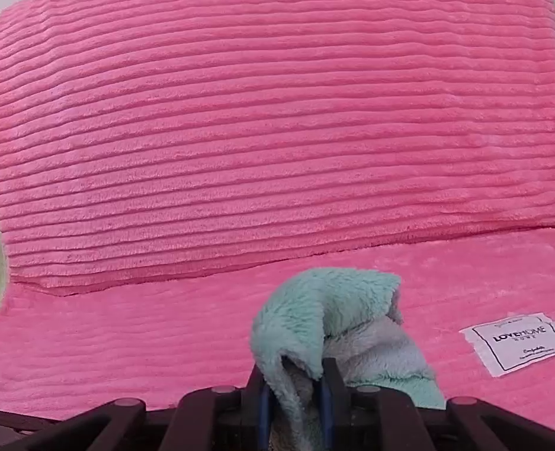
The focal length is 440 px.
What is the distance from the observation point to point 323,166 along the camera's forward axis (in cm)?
52.5

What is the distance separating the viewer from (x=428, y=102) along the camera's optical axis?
1.719 feet

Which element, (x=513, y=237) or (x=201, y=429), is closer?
(x=201, y=429)

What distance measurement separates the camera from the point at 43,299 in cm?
54.6

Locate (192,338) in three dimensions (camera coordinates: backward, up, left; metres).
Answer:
(-0.393, -0.102, 0.078)

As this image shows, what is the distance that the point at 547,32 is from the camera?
1.745 ft

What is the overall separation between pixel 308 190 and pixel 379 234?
0.335 ft

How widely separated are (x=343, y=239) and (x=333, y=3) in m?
0.305

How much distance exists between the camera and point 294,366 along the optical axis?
11.7 cm

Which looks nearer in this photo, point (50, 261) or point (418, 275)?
point (418, 275)

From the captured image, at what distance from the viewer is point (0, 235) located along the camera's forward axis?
549 mm

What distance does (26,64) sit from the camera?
514 mm

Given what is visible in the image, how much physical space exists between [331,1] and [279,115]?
0.569ft

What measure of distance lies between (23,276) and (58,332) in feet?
0.566

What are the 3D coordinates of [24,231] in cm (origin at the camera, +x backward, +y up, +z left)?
(-54.5, -0.1, 35.0)

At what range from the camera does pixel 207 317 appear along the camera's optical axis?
43.4cm

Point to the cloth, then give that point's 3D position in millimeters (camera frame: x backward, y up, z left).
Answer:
(330, 323), at (-134, -30, -16)
